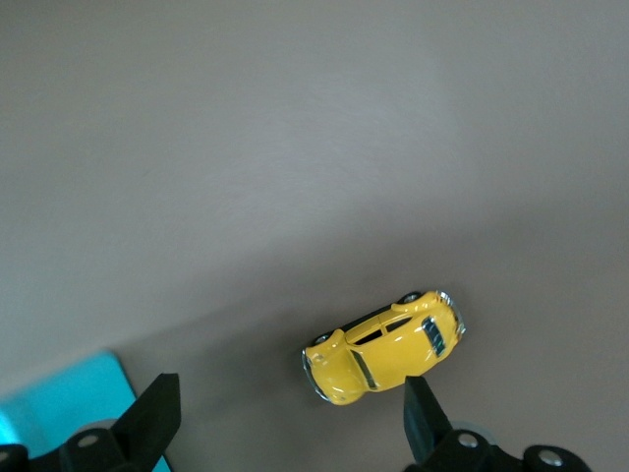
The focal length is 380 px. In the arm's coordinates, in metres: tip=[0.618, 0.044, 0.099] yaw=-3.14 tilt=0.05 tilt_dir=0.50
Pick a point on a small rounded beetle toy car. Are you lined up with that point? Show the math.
Small rounded beetle toy car: at (384, 345)
Going straight down, the gripper lands at: (310, 308)
Gap right in the image ≈ 0.049 m
Gap up in the image ≈ -0.014 m
Image right, in the arm's axes = (cos(yaw), sin(yaw)) = (cos(-3.14), sin(-3.14)) = (-1.000, -0.002)
Image up, in the arm's axes = (-sin(yaw), cos(yaw)) = (0.002, -1.000)
Move = gap right × image right + gap up × image up = 0.049 × (-1.000, -0.002) + (-0.014) × (0.002, -1.000) = (-0.049, 0.014) m
Target = tip + move = (0.618, 0.044) + (-0.049, 0.014) = (0.569, 0.058) m
Length of the move = √((-0.049)² + 0.014²) = 0.051 m
Lined up (within 0.02 m)? 0.051 ≥ 0.02, so no
